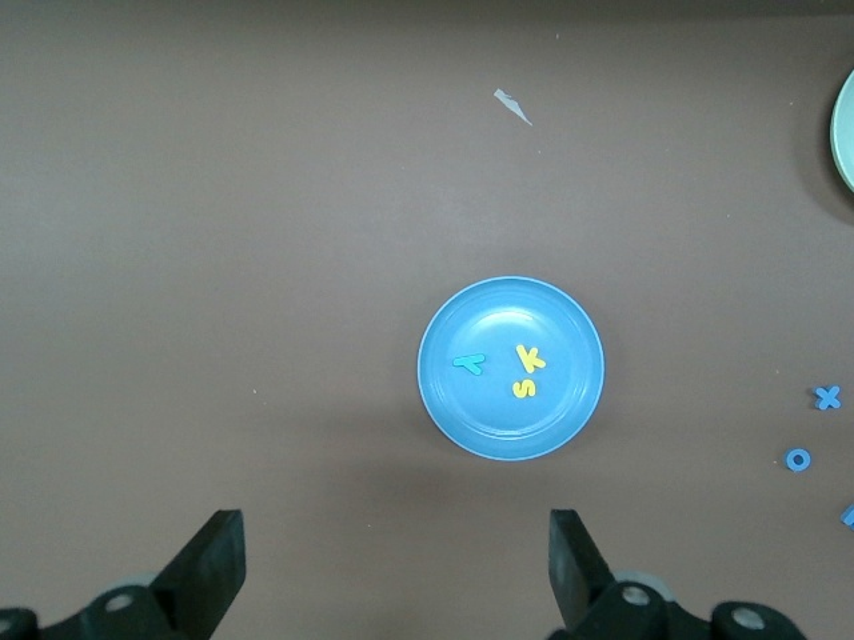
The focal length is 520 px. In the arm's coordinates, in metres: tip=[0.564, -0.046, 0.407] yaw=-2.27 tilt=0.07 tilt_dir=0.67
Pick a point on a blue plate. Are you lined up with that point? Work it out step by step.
Blue plate: pixel (511, 360)
Spot straight below the gripper: (447, 354)
Gap right in the picture ≈ 0.070 m
Gap up in the picture ≈ -0.008 m
Picture right, in the arm's axes = (cos(yaw), sin(yaw)) = (cos(-2.27), sin(-2.27)) = (-0.644, -0.765)
Picture up, in the arm's axes = (-sin(yaw), cos(yaw)) = (0.765, -0.644)
Move = gap right × picture right + gap up × picture up = 0.070 × (-0.644, -0.765) + (-0.008) × (0.765, -0.644) = (-0.051, -0.048) m
Goal = tip + move = (0.564, -0.046) + (-0.051, -0.048) = (0.513, -0.094) m
Distance to move = √((-0.051)² + (-0.048)²) = 0.070 m
Lined up (within 0.02 m)? 0.070 ≥ 0.02, so no
